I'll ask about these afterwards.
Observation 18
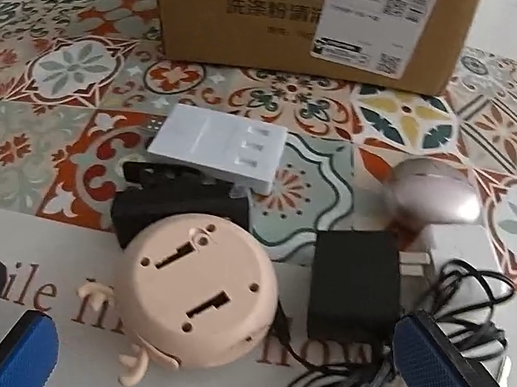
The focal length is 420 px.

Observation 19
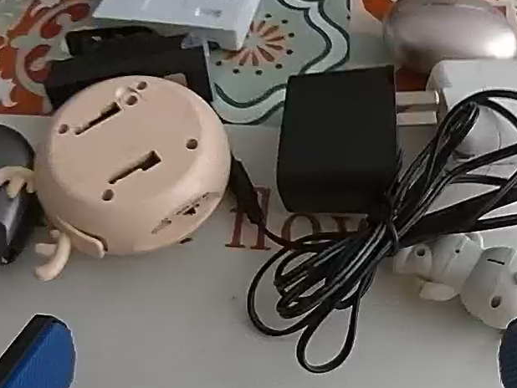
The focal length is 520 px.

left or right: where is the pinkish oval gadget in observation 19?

Left

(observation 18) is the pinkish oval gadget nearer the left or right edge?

Right

